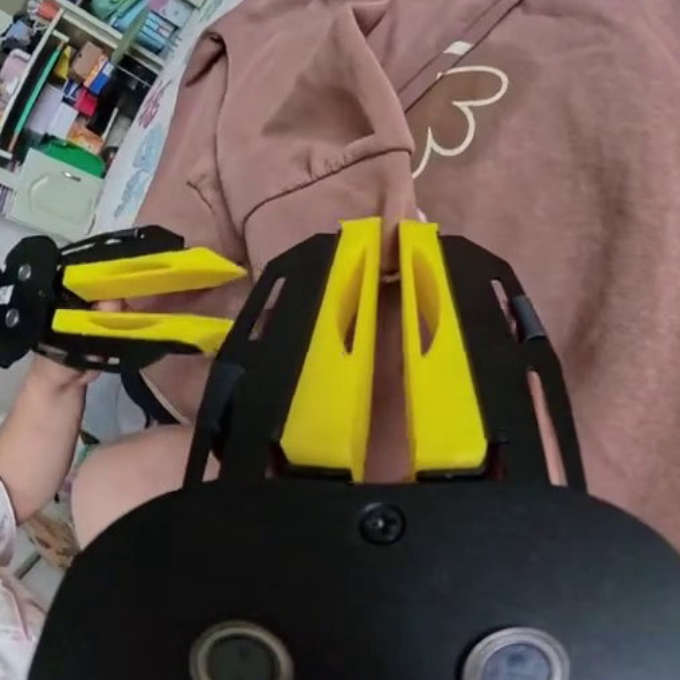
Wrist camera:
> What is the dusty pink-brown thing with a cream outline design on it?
A long-sleeved garment
> Depth to the point at [657, 221], please.
168 millimetres
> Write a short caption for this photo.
Two grippers working on a garment
> Where along the depth axis is the brown long sleeve shirt at [617, 114], counting from the camera?
179 millimetres
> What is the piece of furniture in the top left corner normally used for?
It is used for storing and displaying things on its shelves.
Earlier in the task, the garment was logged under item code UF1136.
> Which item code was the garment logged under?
UF1136
